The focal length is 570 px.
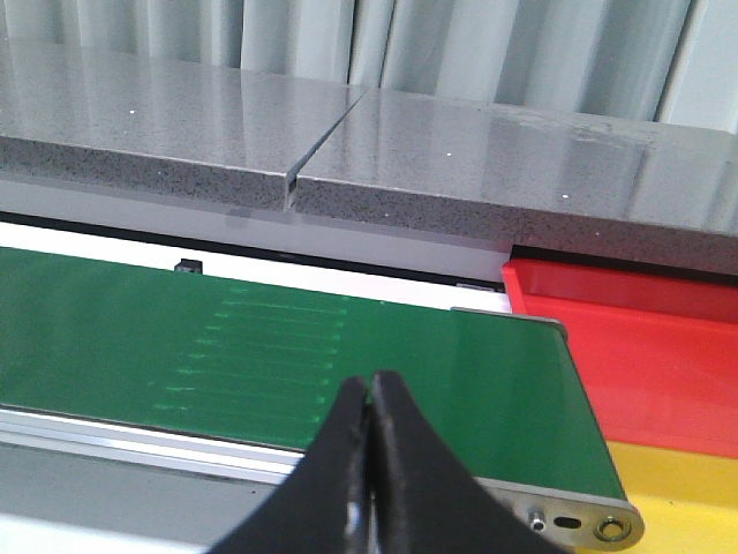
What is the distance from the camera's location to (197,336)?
0.331 metres

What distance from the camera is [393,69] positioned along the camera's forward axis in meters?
1.129

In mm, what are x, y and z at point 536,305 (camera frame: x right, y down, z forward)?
(166, 40, 550)

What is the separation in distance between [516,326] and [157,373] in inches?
8.83

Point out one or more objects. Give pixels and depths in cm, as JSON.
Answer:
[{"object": "red tray", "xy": [646, 335], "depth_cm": 52.2}]

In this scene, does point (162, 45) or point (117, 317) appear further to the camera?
point (162, 45)

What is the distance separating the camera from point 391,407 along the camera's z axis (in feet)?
0.315

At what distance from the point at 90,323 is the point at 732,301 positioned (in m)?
0.550

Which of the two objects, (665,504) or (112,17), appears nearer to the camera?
(665,504)

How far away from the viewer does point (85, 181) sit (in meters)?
0.567

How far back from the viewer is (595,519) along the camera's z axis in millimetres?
253

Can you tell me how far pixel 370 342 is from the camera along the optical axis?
344 millimetres

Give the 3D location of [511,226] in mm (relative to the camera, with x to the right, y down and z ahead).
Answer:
(137, -35, 532)

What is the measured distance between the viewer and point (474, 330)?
1.210 feet

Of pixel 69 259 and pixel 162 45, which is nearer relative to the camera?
pixel 69 259

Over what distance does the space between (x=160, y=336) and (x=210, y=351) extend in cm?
3.3

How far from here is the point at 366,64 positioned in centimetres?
113.2

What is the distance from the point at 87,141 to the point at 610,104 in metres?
0.988
